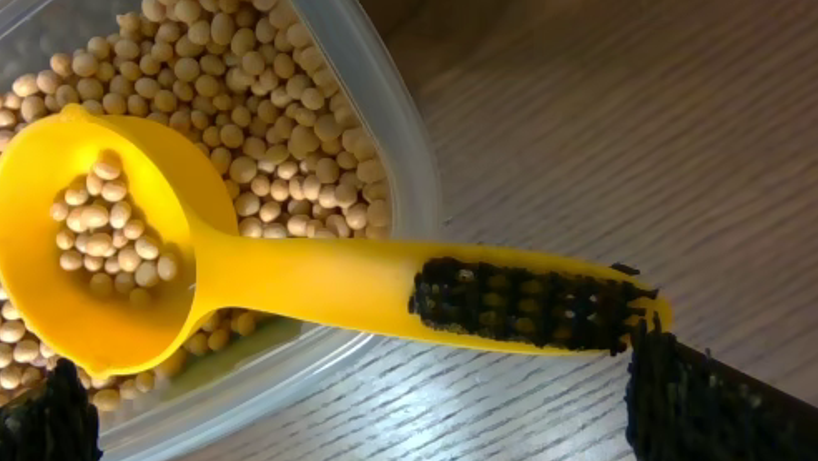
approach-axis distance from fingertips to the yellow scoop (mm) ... 28
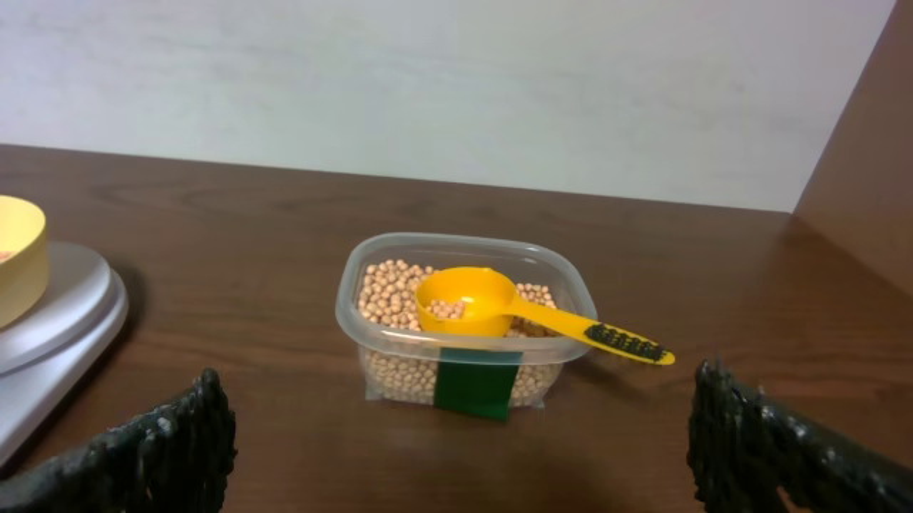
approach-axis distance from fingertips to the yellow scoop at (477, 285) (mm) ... 215
